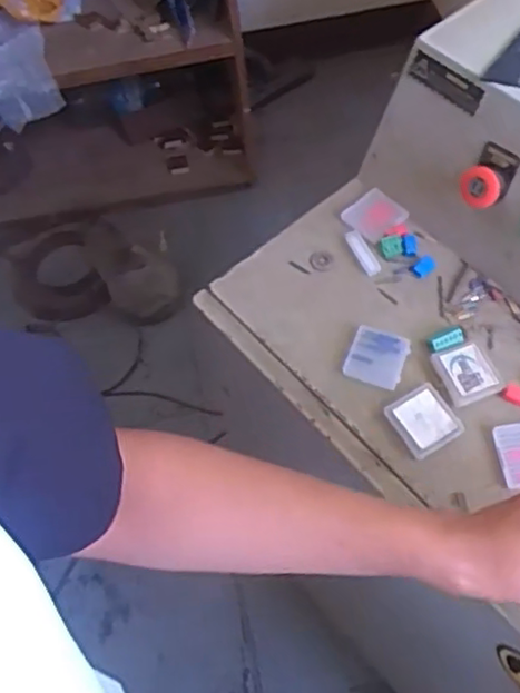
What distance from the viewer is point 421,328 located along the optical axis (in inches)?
27.55

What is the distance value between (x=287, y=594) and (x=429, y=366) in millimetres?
913

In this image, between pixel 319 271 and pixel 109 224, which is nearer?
pixel 319 271

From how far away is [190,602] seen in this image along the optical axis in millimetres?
1481

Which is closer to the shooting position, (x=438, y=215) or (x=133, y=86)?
(x=438, y=215)

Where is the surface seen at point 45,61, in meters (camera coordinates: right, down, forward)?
(-0.473, -0.629, 1.595)

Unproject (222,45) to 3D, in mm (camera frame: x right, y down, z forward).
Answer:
(-84, -656, 1542)

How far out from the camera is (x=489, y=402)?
0.660m

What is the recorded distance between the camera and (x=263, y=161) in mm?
2201

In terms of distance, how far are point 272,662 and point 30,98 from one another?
1.243 m

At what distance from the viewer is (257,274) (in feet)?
2.482

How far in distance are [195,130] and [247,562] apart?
171.1 cm

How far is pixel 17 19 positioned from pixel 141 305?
27.50 inches

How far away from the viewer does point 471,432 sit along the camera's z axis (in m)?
0.650

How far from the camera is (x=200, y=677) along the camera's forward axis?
4.721 feet

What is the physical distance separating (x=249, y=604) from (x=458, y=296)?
952 mm

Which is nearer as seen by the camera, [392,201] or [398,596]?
[392,201]

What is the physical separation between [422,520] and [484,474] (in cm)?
21.2

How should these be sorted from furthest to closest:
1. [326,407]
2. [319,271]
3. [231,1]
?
[231,1] → [319,271] → [326,407]

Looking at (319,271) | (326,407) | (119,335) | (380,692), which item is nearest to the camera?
(326,407)

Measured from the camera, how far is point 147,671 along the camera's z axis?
144.5cm

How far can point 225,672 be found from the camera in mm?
1442

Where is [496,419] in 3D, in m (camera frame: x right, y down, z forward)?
(0.213, 0.066, 0.657)
